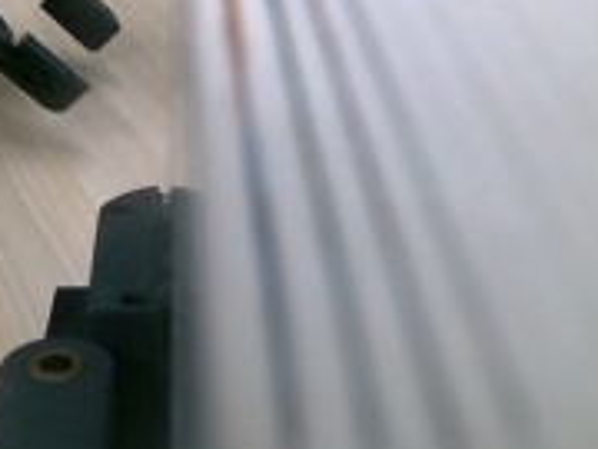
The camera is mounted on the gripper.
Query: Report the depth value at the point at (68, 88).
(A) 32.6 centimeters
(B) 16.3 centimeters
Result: (A)
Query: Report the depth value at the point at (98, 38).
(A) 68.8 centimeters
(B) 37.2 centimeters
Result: (B)
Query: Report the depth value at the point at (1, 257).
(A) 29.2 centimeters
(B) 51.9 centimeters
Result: (A)
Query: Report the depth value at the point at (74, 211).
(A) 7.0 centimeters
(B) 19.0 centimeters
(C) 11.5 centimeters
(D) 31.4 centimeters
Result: (D)
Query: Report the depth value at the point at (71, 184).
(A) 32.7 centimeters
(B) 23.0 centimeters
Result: (A)
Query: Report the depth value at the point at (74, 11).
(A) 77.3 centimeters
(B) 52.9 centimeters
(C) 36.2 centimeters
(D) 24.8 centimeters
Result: (C)
